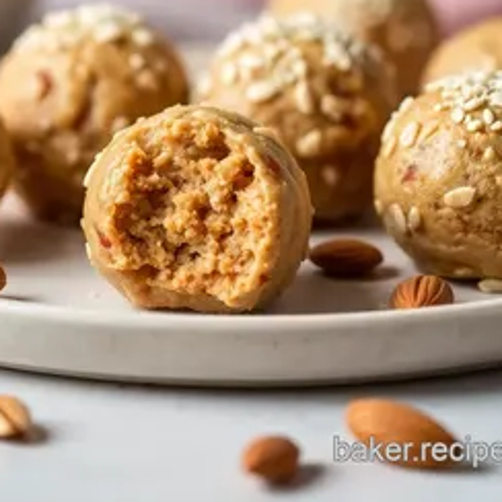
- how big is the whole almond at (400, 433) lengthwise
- 2.1cm
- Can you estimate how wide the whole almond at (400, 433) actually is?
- 1.1cm
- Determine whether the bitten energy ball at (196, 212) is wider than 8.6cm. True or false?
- false
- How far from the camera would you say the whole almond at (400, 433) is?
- 51.8cm
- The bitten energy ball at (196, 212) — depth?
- 55.7cm
